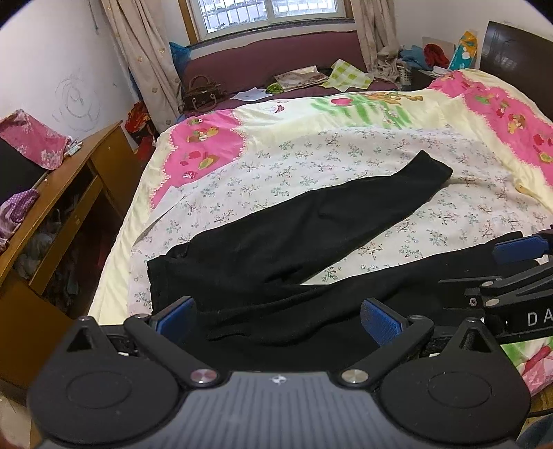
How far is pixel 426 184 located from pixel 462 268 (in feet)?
0.885

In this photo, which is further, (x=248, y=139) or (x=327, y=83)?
(x=327, y=83)

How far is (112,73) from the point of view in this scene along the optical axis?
5.392ft

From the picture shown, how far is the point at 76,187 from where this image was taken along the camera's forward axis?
0.902m

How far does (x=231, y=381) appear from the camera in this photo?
57mm

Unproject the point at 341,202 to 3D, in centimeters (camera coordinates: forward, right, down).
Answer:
(61.0, 14.5, -8.4)

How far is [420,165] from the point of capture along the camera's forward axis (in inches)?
25.41

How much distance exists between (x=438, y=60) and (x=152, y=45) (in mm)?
2395

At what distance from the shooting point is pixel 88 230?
1158 mm

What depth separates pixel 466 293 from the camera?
118 millimetres

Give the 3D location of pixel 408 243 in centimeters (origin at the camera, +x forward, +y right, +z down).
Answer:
(50.5, 27.0, 1.4)

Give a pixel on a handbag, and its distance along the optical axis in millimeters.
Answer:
(200, 93), 1809 millimeters

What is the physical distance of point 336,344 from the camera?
0.384 m

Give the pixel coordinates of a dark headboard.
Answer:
(512, 48)

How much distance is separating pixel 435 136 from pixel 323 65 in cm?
169.6

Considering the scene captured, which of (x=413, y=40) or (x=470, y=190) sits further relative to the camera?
(x=413, y=40)

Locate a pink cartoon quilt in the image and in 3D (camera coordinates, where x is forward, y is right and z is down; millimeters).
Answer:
(207, 145), at (944, -288, -359)

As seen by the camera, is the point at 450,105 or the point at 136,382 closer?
the point at 136,382

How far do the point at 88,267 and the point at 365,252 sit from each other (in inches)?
53.15

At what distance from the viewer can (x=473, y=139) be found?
0.742 m
